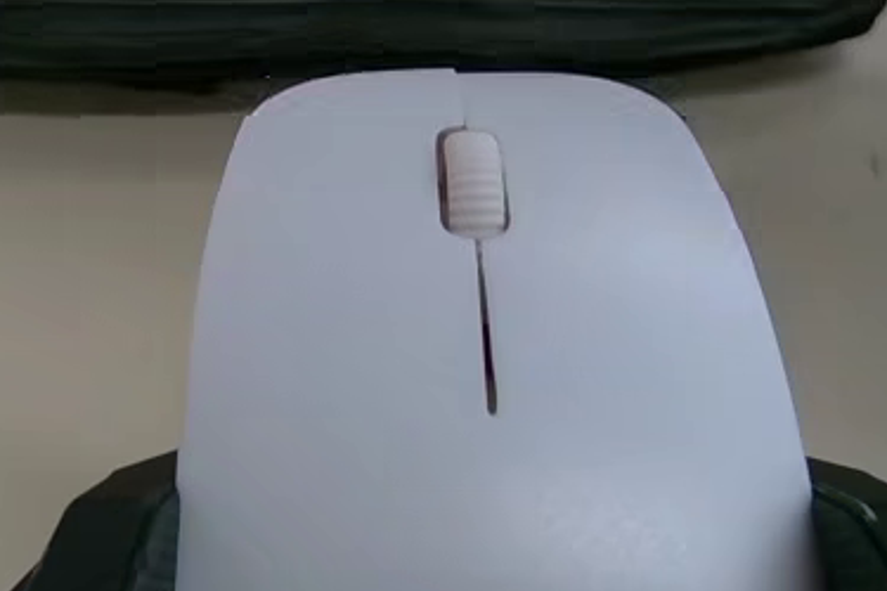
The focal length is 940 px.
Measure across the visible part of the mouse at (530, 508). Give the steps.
Real size: about 5.4 cm
Opposite edges: (183, 508), (807, 508)
Size in the image = 807 - 183 = 624 px
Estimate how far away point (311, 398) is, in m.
0.084
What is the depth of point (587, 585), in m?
0.076
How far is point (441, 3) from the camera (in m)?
0.278
